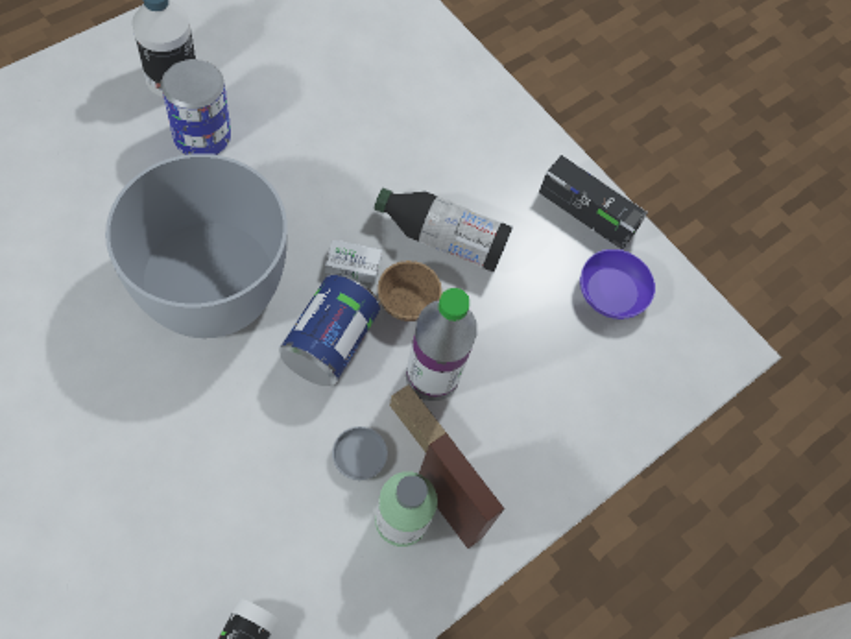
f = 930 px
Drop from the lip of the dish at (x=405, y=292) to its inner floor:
1.2 inches
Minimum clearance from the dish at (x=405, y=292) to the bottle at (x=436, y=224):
1.3 inches
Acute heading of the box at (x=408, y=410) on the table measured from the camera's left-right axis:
53 degrees
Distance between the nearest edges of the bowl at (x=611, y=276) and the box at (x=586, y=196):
0.7 inches
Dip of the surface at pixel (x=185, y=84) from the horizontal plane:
0 degrees
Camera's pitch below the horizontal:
64 degrees
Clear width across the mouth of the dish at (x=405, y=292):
2.8 inches
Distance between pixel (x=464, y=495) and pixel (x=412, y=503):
2.0 inches
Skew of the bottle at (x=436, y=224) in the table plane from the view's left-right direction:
22 degrees
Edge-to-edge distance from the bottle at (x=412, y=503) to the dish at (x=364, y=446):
1.0 inches
